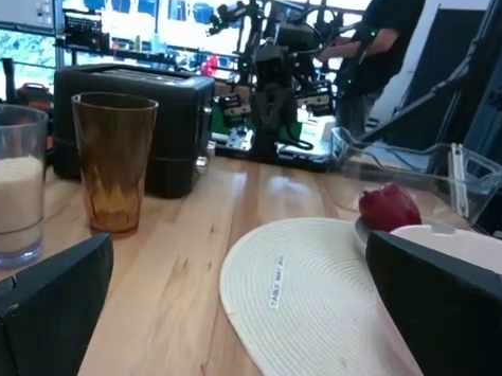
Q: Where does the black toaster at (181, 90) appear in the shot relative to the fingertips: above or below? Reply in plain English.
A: The black toaster at (181, 90) appears above the fingertips in the shot.
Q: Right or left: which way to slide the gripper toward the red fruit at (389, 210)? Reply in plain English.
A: Aligning the TCP with the red fruit at (389, 210) requires a shift to the right.
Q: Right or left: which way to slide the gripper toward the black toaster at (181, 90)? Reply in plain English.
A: Aligning the TCP with the black toaster at (181, 90) requires a shift to the left.
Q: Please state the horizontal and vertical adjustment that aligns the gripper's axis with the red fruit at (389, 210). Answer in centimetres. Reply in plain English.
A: To center the red fruit at (389, 210) on the tool axis, the gripper moves 22.7 centimetres right and 12.6 centimetres down.
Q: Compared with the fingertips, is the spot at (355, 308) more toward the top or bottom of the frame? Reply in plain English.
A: The spot at (355, 308) is nearer the bottom of the frame than the fingertips.
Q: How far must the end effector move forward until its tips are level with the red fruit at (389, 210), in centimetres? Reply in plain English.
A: The along-axis distance from the fingertips to the red fruit at (389, 210) works out to 32.0 centimetres.
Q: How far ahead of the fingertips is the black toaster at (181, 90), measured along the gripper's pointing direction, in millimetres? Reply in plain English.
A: Along the gripper's pointing direction, the black toaster at (181, 90) lies ahead of the fingertips by 410 millimetres.
